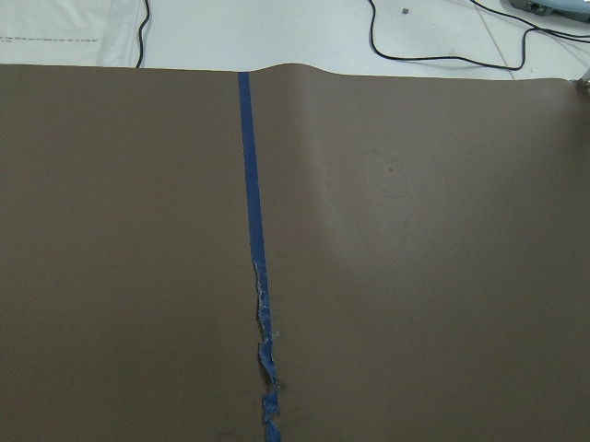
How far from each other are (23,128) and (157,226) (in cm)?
14.2

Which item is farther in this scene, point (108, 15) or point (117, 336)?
point (108, 15)

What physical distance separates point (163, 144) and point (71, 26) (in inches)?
12.95

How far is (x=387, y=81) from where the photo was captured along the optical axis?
42.9 cm

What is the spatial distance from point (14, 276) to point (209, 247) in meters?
0.128

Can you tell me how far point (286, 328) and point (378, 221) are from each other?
0.380ft

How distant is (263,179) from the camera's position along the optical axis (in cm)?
34.8

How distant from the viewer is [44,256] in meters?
0.291

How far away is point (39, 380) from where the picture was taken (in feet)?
0.829

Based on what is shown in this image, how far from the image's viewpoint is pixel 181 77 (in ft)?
1.286

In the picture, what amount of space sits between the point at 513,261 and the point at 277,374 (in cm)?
20.8

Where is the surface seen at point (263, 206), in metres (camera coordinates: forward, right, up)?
(0.334, -0.025, 0.013)

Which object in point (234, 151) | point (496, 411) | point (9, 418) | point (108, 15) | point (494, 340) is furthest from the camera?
point (108, 15)

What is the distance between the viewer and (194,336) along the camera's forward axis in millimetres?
278

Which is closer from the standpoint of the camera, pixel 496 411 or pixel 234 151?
pixel 496 411

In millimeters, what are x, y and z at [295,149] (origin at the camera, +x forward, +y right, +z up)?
(368, 0, 64)

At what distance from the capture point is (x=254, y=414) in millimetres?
260

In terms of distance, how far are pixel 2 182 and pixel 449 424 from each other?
0.353 metres

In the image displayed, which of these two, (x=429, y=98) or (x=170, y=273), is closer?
(x=170, y=273)

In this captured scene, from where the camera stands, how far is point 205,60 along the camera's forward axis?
557 mm

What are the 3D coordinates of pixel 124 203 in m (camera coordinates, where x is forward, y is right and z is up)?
(0.319, -0.127, 0.015)

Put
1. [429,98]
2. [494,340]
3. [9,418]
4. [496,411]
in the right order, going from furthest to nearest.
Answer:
[429,98], [494,340], [496,411], [9,418]

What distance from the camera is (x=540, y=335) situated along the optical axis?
1.026 ft
